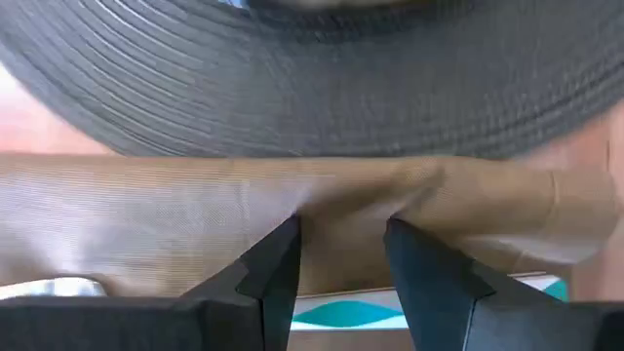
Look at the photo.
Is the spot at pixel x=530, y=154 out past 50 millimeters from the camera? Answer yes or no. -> Yes
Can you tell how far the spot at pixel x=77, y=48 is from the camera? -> Maybe 12.2 centimeters.
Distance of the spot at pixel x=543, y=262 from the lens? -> 10.8 centimeters or so.
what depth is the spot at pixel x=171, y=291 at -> 11.1 centimeters, roughly.
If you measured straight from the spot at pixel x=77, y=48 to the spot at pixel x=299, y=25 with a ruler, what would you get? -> Around 8.8 centimeters.
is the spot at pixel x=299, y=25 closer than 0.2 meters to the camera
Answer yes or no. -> Yes
